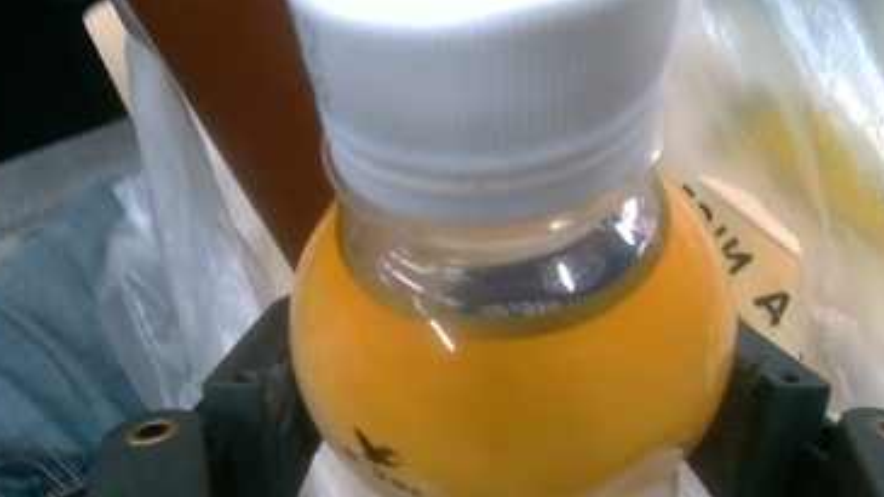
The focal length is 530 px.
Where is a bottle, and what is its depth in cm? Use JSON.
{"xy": [514, 313], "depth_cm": 5.8}
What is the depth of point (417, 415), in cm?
6.2
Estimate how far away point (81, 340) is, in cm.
28.4
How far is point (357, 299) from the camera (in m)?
0.064
